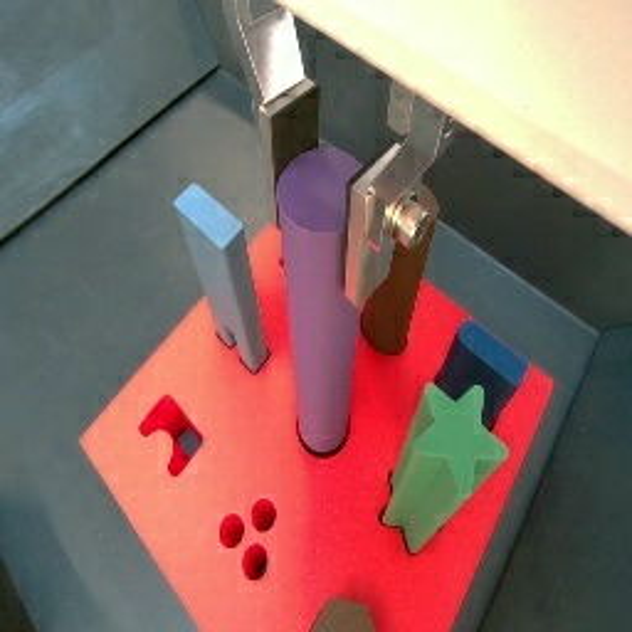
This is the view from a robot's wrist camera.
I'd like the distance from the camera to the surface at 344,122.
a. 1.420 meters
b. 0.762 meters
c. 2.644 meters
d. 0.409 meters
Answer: d.
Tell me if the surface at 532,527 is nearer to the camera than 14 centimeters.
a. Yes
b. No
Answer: b.
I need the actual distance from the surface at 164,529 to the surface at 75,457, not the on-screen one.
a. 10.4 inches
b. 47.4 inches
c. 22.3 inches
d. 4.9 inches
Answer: d.
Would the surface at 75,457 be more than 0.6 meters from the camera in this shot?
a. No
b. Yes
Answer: a.
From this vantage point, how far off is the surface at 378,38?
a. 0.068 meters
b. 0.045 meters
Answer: a.
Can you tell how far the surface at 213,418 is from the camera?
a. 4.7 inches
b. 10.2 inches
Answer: b.
